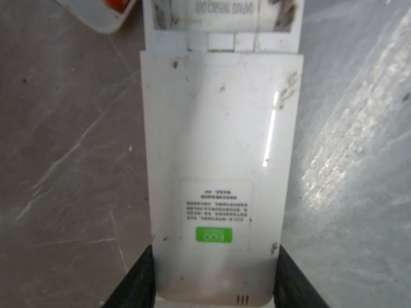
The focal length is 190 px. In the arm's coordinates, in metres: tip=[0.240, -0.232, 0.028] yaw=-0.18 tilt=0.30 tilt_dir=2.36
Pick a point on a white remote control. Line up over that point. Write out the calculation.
White remote control: pixel (220, 143)
Where the gripper would land: (212, 257)
Error right in the image ≈ 0.004 m
Error up in the image ≈ 0.057 m
Image right, in the arm's axes = (cos(yaw), sin(yaw)) = (cos(-0.18), sin(-0.18)) = (0.984, -0.179)
Image up, in the arm's axes = (-sin(yaw), cos(yaw)) = (0.179, 0.984)
Move = error right × image right + error up × image up = 0.004 × (0.984, -0.179) + 0.057 × (0.179, 0.984) = (0.014, 0.055) m
Target = tip + move = (0.240, -0.232) + (0.014, 0.055) = (0.254, -0.177) m
Length of the move = √(0.014² + 0.055²) = 0.057 m
Lined up to begin with (within 0.02 m)? 0.057 ≥ 0.02, so no
